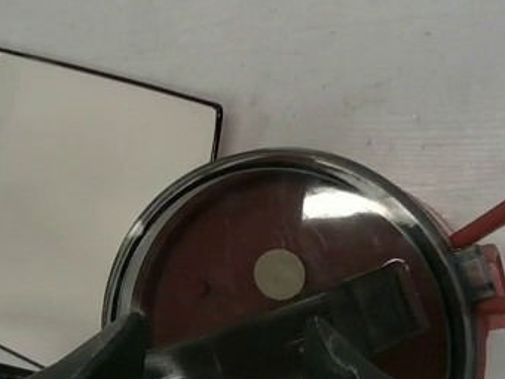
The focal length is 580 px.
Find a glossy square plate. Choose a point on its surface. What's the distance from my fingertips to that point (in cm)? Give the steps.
Where the fingertips would meet: at (222, 330), depth: about 14.9 cm
Glossy square plate: at (70, 146), depth: about 42.1 cm
Ahead = object depth - fingertip depth = 42.1 - 14.9 = 27.2 cm
Right of the fingertips: about -12.2 cm
Down from the fingertips: about -10.3 cm
Total distance = sqrt(ahead^2 + right^2 + down^2) = sqrt(27.2^2 + (-12.2)^2 + (-10.3)^2) = 31.5 cm
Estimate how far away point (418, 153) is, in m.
0.338
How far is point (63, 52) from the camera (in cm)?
42.9
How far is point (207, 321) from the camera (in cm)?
24.6
